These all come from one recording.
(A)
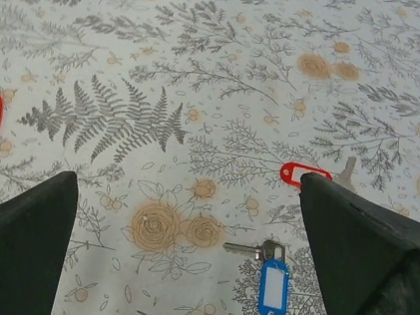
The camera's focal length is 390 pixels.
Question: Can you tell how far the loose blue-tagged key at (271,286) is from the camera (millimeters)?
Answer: 318 mm.

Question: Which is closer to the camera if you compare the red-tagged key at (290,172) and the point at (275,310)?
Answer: The point at (275,310).

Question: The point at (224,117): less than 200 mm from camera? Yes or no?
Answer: No.

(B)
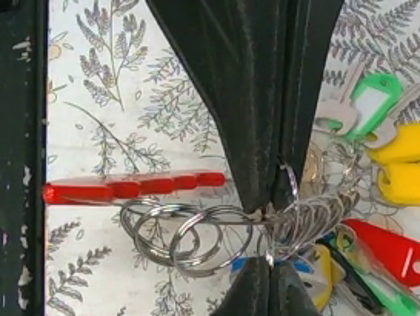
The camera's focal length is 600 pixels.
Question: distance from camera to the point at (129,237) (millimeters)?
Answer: 275 mm.

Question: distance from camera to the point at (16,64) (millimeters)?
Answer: 325 mm.

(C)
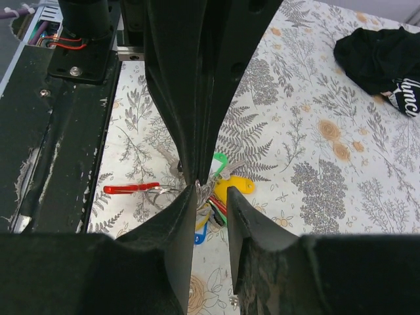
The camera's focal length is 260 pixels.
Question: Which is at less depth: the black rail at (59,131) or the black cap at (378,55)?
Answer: The black rail.

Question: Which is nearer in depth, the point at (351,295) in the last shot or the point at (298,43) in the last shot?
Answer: The point at (351,295) in the last shot.

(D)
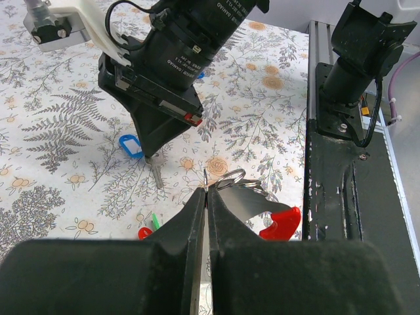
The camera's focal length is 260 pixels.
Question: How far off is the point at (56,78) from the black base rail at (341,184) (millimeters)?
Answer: 449 mm.

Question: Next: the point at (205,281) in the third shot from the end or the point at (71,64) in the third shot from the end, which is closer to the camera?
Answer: The point at (205,281) in the third shot from the end.

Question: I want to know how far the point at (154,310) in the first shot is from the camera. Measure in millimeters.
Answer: 297 mm.

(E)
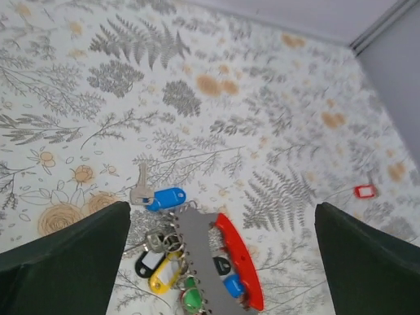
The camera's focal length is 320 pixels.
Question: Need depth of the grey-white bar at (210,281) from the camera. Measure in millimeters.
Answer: 317 mm.

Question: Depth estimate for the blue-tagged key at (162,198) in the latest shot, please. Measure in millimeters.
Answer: 348 mm.

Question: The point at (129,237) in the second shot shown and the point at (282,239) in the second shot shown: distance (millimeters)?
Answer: 127 mm.

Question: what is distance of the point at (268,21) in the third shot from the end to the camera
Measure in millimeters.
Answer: 104 mm.

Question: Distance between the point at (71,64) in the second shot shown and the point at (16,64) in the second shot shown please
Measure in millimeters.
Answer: 28 mm.

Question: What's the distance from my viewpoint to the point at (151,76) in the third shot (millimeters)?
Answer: 163 mm.

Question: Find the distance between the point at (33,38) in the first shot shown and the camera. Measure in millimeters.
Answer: 402 mm.

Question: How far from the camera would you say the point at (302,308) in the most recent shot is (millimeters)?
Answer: 370 mm.

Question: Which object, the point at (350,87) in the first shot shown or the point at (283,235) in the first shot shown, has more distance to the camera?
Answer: The point at (350,87) in the first shot shown.

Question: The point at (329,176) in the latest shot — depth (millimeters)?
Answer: 518 mm.

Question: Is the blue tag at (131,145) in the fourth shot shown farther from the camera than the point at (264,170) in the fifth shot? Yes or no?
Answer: No.

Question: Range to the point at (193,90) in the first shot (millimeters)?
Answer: 405 mm.

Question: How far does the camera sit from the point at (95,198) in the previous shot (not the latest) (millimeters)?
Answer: 283 mm.

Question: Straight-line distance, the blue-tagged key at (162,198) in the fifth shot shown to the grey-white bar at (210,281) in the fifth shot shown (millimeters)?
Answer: 102 mm.

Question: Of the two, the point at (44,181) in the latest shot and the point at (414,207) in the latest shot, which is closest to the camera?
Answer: The point at (44,181) in the latest shot.

